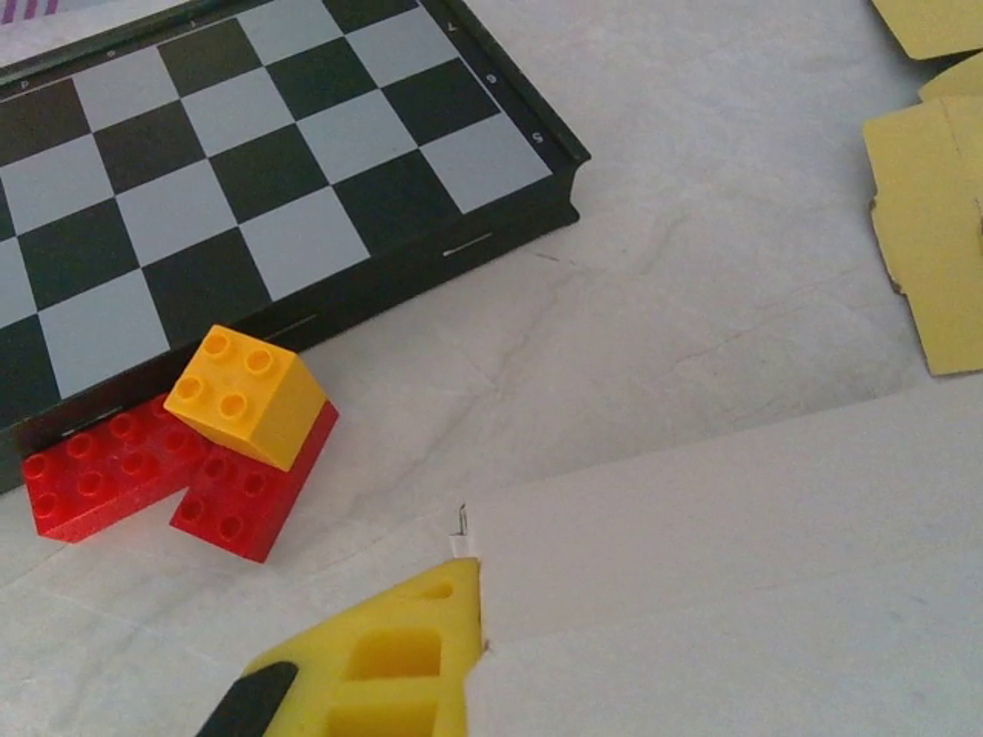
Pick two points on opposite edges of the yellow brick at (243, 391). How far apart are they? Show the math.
Physical size ≈ 4.8 cm
Endpoints: (189, 363), (311, 427)
Apparent size = √((311 - 189)² + (427 - 363)²) = 138 px
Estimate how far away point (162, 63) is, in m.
0.274
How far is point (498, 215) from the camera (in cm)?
24.5
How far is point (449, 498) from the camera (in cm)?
23.1
